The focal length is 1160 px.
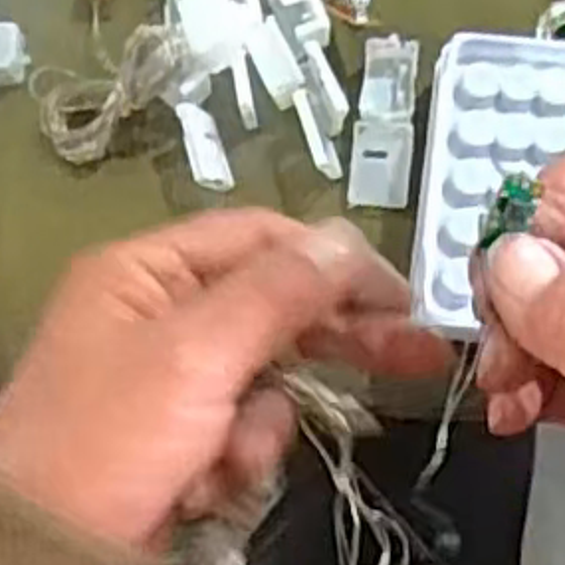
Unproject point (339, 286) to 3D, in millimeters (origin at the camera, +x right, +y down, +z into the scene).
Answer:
(14, 1, 291)

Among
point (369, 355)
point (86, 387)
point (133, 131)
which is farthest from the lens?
point (133, 131)

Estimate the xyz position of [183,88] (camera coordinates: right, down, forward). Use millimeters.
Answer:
(-32, -62, 378)

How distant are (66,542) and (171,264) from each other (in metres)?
0.077

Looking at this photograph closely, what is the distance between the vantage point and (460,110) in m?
0.365

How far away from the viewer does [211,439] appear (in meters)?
0.272

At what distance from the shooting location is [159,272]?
29.3cm

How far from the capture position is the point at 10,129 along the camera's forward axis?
393 mm

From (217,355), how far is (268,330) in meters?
0.016

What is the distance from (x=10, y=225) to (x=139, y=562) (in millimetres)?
155

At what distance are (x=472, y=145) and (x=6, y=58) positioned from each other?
0.156 meters

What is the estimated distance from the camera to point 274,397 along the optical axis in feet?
0.990

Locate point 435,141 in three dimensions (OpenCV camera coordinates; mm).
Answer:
(47, -43, 364)

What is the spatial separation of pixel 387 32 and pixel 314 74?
0.100 feet

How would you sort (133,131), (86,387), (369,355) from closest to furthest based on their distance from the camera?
1. (86,387)
2. (369,355)
3. (133,131)

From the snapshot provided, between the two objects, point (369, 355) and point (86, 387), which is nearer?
point (86, 387)

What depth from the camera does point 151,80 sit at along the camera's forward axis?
1.242 ft

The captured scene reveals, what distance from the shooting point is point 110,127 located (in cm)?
38.2

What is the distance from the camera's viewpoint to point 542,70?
1.200ft

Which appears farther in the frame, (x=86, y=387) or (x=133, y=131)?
(x=133, y=131)

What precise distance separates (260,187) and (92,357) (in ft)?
0.438

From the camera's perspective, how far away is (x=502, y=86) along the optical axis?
363mm
